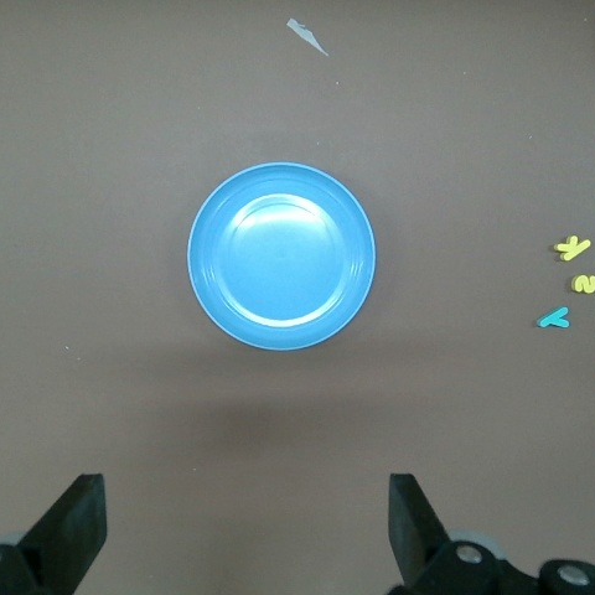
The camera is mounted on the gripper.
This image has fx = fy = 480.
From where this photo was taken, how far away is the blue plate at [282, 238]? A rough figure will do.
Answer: 52 centimetres
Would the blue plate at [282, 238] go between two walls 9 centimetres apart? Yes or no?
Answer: No
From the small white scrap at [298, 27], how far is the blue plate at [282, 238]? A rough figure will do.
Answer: 22 centimetres
